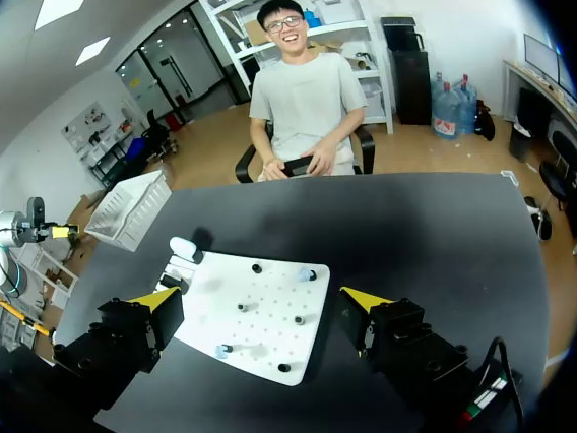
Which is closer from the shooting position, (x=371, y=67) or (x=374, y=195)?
(x=374, y=195)

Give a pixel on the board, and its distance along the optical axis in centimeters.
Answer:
(250, 326), 24.7 centimeters

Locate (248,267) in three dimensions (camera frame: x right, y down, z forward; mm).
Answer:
(-59, 77, 310)

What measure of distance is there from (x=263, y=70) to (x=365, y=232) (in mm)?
889

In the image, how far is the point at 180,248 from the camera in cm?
33.4

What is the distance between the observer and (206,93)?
11.954 feet

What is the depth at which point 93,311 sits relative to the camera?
0.344 metres

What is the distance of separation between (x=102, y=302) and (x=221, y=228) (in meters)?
0.394

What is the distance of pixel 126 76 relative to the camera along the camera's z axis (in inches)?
128.27

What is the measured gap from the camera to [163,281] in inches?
12.12

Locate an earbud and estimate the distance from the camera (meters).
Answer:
(305, 274), 0.274 meters

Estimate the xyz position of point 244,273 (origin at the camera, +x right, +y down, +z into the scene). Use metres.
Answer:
(-0.064, 0.085, 0.306)

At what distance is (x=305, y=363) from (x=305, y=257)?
0.146 m

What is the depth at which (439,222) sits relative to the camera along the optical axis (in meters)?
0.263

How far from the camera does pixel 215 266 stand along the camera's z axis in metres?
0.329

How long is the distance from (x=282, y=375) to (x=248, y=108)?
3805 mm

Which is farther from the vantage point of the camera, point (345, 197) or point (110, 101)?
point (110, 101)

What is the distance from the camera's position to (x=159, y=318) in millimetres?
72

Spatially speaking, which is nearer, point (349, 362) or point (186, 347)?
point (349, 362)
